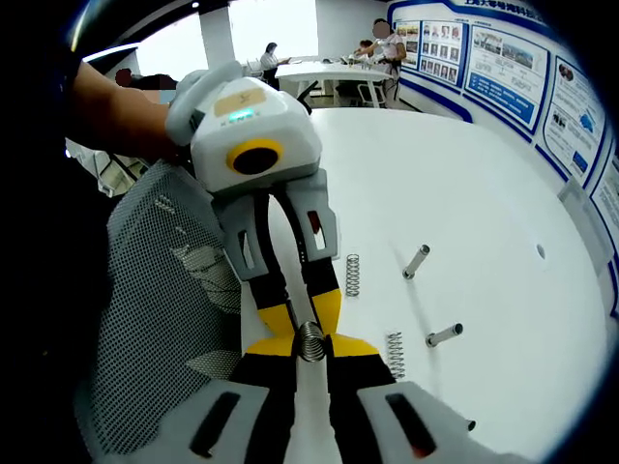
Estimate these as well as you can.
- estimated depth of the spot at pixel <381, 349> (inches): 7.4
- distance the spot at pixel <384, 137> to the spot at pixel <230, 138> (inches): 19.7
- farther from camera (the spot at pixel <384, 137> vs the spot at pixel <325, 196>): spot at pixel <384, 137>
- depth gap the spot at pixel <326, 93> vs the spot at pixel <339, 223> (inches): 110.2
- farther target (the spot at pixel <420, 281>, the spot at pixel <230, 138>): spot at pixel <420, 281>
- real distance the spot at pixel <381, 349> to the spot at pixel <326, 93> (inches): 160.1
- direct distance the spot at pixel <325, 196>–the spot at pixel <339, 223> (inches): 6.3
